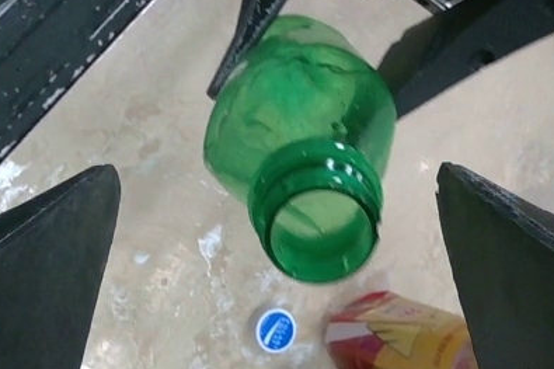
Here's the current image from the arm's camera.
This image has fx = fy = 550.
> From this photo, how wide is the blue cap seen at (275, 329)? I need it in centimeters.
2.9 cm or so.
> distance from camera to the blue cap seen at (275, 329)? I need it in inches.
Looks like 14.7 in.
